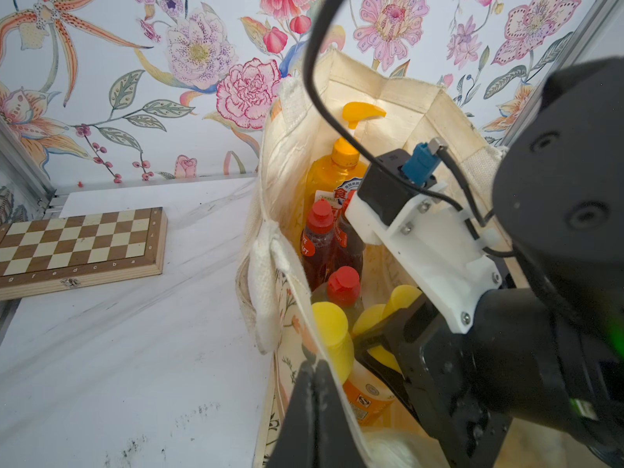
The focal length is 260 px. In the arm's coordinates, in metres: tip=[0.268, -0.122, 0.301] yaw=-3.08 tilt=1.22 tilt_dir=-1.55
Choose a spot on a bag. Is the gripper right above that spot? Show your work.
Bag: pixel (393, 93)
Going straight down, the gripper lands at: (286, 454)
Gap right in the image ~ 0.092 m
Gap up in the image ~ 0.284 m
Image right, in the arm's axes = (cos(yaw), sin(yaw)) = (cos(-3.08), sin(-3.08)) = (-0.998, -0.062)
Image up, in the arm's axes = (-sin(yaw), cos(yaw)) = (0.062, -0.998)
Move = gap right * image right + gap up * image up = 0.092 * (-0.998, -0.062) + 0.284 * (0.062, -0.998) = (-0.074, -0.289) m
Goal = tip + move = (0.268, -0.122) + (-0.074, -0.289) = (0.194, -0.411) m
Length of the move = sqrt((-0.074)**2 + (-0.289)**2) = 0.298 m
Lined up (within 0.02 m)? 0.298 >= 0.02, so no
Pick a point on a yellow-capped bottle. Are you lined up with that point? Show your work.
Yellow-capped bottle: pixel (336, 171)
Going straight down, the gripper lands at: (286, 454)
Gap right in the image ~ 0.037 m
Gap up in the image ~ 0.247 m
Image right, in the arm's axes = (cos(yaw), sin(yaw)) = (cos(-3.08), sin(-3.08)) = (-0.998, -0.062)
Image up, in the arm's axes = (-sin(yaw), cos(yaw)) = (0.062, -0.998)
Move = gap right * image right + gap up * image up = 0.037 * (-0.998, -0.062) + 0.247 * (0.062, -0.998) = (-0.022, -0.249) m
Goal = tip + move = (0.268, -0.122) + (-0.022, -0.249) = (0.246, -0.371) m
Length of the move = sqrt((-0.022)**2 + (-0.249)**2) = 0.250 m
Lined up (within 0.02 m)? 0.250 >= 0.02, so no
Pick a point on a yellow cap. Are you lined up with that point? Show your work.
Yellow cap: pixel (331, 319)
Going straight down, the gripper lands at: (286, 454)
Gap right in the image ~ 0.018 m
Gap up in the image ~ 0.051 m
Image right, in the arm's axes = (cos(yaw), sin(yaw)) = (cos(-3.08), sin(-3.08)) = (-0.998, -0.062)
Image up, in the arm's axes = (-sin(yaw), cos(yaw)) = (0.062, -0.998)
Move = gap right * image right + gap up * image up = 0.018 * (-0.998, -0.062) + 0.051 * (0.062, -0.998) = (-0.015, -0.052) m
Goal = tip + move = (0.268, -0.122) + (-0.015, -0.052) = (0.253, -0.174) m
Length of the move = sqrt((-0.015)**2 + (-0.052)**2) = 0.054 m
Lined up (within 0.02 m)? 0.054 >= 0.02, so no
